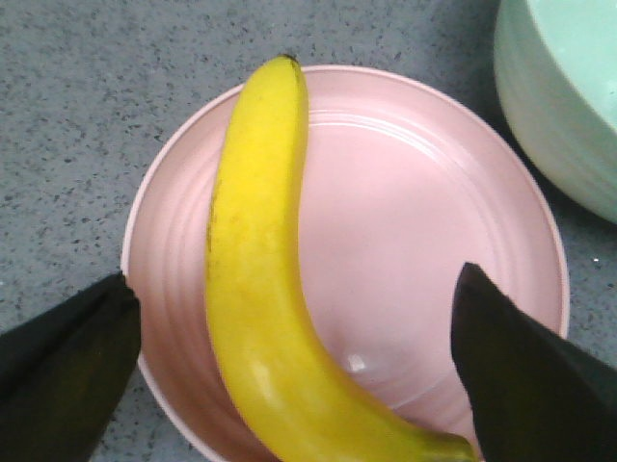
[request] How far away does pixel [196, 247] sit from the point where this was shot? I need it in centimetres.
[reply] That's 21.8 cm.
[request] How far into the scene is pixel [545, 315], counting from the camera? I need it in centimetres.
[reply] I'd say 21.3 cm.
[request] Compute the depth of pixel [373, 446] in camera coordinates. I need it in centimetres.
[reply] Roughly 15.5 cm.
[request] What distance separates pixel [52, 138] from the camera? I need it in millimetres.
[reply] That's 238 mm.
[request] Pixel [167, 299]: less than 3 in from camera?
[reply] no
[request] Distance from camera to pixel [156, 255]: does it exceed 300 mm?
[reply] no
